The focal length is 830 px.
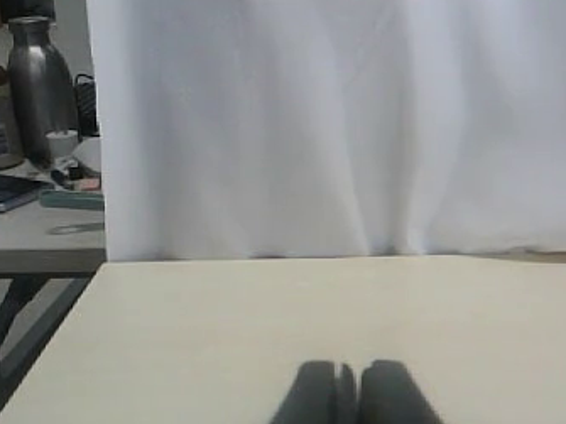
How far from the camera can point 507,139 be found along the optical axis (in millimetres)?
637

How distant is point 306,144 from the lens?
660 millimetres

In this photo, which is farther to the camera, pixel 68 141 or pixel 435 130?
pixel 68 141

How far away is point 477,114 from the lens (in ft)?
2.078

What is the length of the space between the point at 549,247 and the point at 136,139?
349 millimetres

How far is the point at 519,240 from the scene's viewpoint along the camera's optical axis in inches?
26.23

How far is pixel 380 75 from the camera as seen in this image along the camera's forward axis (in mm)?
628

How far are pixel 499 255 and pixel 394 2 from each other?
0.736 feet

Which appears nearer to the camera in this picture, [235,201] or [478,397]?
[478,397]

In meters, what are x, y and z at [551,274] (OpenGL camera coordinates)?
(0.213, -0.049, -0.642)

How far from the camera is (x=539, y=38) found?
23.83 inches

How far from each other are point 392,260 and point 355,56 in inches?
6.82

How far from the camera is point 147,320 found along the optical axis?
628 millimetres

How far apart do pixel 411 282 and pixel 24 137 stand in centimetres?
60.4

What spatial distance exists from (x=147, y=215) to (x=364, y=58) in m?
0.230

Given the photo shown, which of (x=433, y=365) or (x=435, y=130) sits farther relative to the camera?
(x=435, y=130)

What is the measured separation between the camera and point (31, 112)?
3.445ft

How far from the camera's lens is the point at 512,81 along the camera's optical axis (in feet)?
2.032

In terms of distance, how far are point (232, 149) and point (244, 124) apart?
25mm

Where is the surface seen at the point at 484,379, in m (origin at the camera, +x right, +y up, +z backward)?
(0.127, -0.106, -0.516)

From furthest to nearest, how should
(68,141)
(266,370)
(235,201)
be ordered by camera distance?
(68,141) > (235,201) > (266,370)

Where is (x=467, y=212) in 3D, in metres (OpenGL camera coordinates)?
(0.150, 0.000, -0.666)

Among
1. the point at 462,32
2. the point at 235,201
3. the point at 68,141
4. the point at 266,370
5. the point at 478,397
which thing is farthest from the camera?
the point at 68,141
